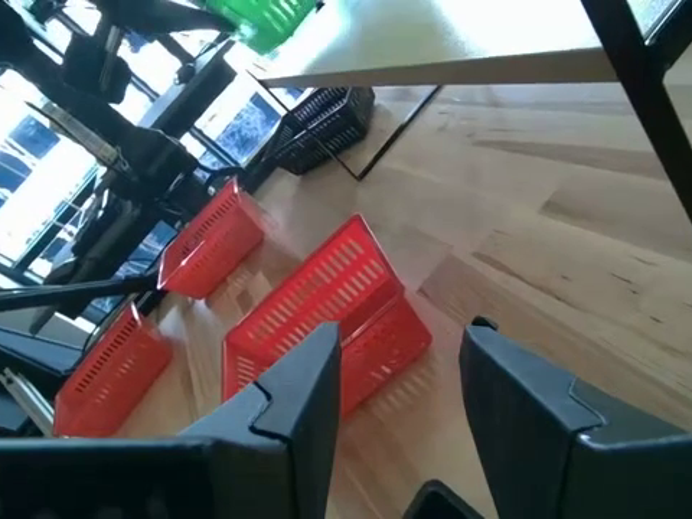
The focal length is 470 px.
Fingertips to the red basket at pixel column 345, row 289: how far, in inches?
10.5 inches, roughly.
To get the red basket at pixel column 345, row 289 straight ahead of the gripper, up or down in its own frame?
You'd move down.
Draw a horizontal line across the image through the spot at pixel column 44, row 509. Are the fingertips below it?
No.
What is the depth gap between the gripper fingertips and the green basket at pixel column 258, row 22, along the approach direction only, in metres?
0.358 metres from the fingertips.
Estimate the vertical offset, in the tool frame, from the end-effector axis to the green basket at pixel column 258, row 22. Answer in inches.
You'd move 4.3 inches up.
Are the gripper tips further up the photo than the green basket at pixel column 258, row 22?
No.
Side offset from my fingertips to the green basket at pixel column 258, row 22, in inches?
That's 3.9 inches to the left.
